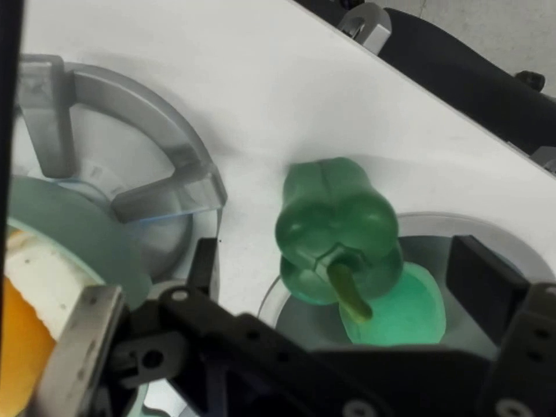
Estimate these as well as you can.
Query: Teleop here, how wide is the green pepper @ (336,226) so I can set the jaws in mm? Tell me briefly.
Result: The physical width of the green pepper @ (336,226) comes out to 41 millimetres.
